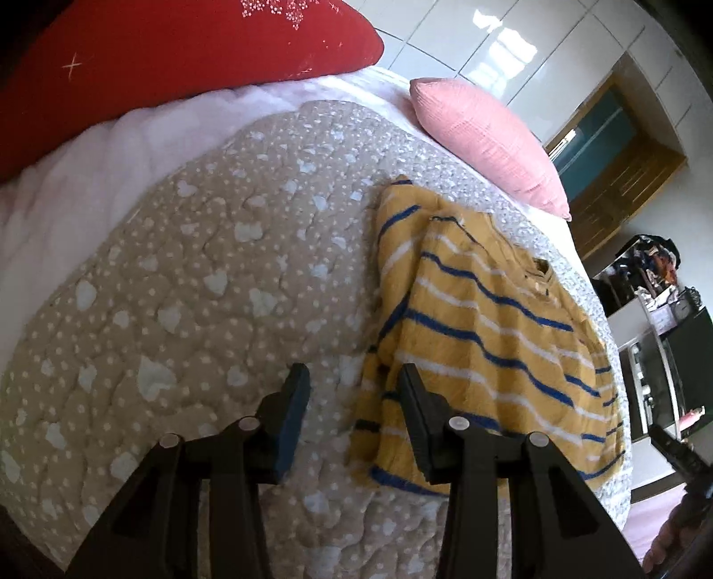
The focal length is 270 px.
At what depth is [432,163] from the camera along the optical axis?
0.37 m

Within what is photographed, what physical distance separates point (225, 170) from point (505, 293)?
0.21 m

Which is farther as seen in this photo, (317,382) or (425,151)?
(425,151)

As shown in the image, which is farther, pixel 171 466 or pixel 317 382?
pixel 317 382

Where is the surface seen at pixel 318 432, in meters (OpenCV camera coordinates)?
(-0.015, 0.059, 0.110)

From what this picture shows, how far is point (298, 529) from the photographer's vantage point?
80 millimetres

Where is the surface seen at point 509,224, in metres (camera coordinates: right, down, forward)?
(0.266, -0.128, 0.403)

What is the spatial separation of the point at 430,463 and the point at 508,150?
53.9 cm

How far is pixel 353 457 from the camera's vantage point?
0.361 feet

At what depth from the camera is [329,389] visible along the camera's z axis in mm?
124

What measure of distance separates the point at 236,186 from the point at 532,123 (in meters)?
2.28

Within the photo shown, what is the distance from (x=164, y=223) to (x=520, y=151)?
0.56 meters

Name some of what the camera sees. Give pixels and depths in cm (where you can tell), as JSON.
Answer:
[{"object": "red pillow", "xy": [178, 49]}, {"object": "beige dotted quilt", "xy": [187, 285], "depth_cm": 11.6}, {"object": "pink pillow", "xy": [486, 138], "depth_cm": 39.6}]

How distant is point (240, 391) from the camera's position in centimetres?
10.4

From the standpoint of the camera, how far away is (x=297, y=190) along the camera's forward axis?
191mm

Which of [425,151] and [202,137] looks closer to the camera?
[202,137]

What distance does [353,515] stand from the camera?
0.09 m

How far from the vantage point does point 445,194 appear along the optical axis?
12.92 inches
